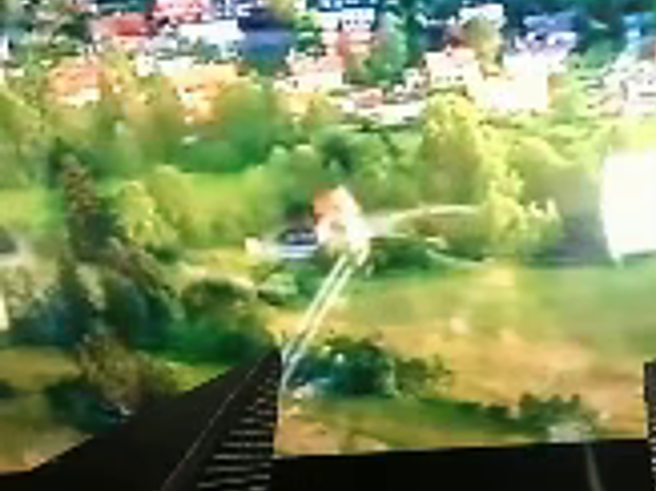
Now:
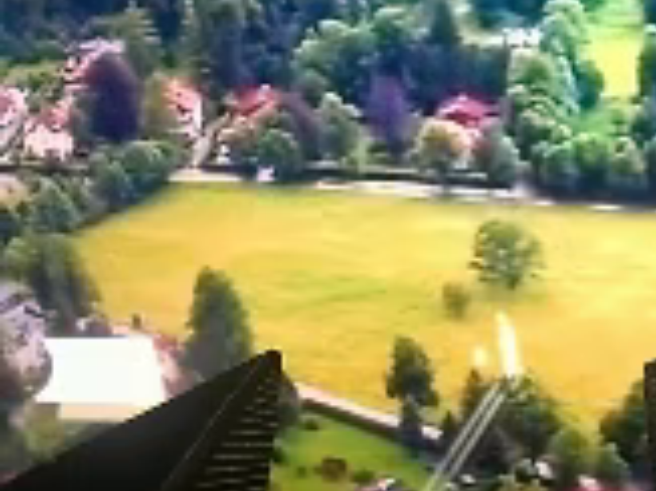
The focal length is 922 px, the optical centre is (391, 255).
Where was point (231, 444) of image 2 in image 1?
on the gripper
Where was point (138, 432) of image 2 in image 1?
on the gripper
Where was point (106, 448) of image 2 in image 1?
on the gripper
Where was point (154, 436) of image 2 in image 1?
on the gripper
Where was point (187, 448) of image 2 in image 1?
on the gripper
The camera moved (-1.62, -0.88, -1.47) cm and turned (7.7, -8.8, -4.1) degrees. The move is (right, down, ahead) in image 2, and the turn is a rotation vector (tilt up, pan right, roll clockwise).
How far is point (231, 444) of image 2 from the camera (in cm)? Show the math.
In image 1: it moves with the camera, so can't triangulate
Depth by eye ≈ 15.1 cm
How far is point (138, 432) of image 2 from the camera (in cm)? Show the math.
In image 1: it moves with the camera, so can't triangulate
Depth by eye ≈ 13.2 cm
